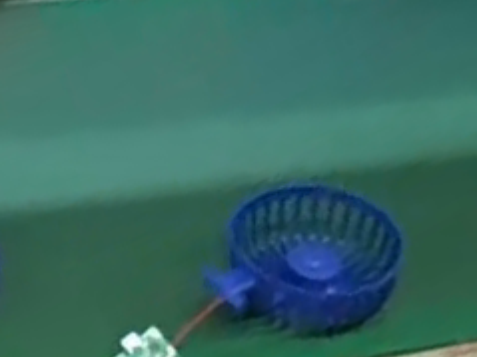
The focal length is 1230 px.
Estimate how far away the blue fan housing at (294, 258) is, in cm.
64.9
